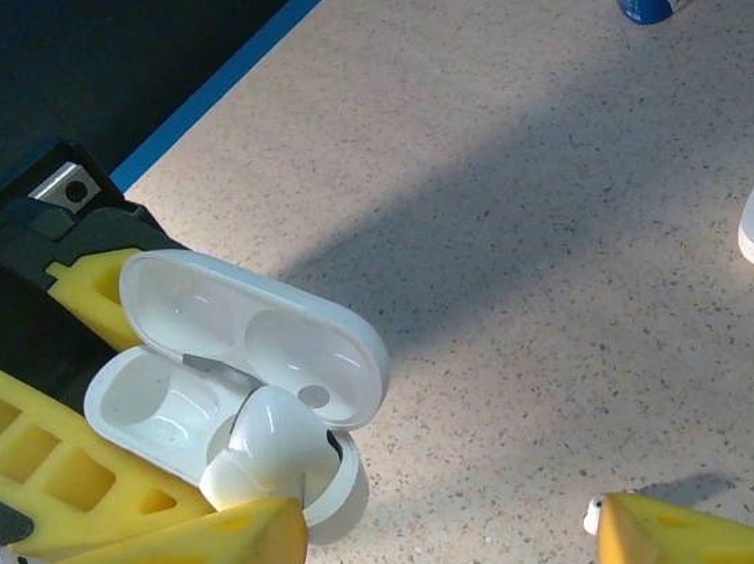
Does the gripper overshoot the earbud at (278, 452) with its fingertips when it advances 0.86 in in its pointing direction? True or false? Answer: True
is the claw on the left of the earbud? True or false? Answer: False
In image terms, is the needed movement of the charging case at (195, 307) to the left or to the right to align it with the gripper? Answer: Right
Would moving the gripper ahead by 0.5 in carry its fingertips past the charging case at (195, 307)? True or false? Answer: False
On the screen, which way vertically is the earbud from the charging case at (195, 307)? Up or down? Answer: Down
